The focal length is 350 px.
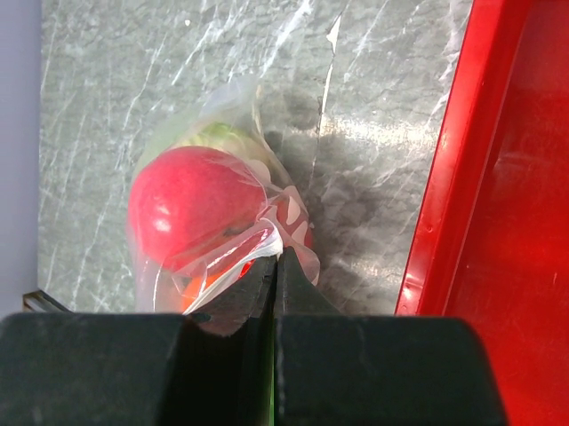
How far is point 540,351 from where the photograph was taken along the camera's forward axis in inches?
8.94

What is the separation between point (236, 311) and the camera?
0.080m

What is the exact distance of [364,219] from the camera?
0.941 ft

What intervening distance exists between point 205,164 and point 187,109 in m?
0.217

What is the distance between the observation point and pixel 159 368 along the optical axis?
32 mm

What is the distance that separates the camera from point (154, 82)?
0.406m

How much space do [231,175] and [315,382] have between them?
17.1 cm

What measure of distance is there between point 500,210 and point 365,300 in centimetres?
12.4

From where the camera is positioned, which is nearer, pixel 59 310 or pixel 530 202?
pixel 530 202

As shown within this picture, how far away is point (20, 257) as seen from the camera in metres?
0.608

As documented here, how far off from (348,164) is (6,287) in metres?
0.650

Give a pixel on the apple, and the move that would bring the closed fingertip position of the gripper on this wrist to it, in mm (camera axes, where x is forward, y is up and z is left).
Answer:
(191,209), offset (32, 20, 47)

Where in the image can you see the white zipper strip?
(267, 241)

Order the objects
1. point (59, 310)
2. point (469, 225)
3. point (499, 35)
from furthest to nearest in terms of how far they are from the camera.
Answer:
point (59, 310), point (469, 225), point (499, 35)

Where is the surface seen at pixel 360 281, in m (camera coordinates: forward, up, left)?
(0.294, -0.059, -0.058)

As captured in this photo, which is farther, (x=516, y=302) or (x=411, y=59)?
(x=411, y=59)

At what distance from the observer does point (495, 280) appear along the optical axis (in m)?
0.237

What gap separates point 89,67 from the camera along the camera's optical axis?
0.473 meters

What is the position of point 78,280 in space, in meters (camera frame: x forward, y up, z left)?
(0.540, -0.109, 0.332)
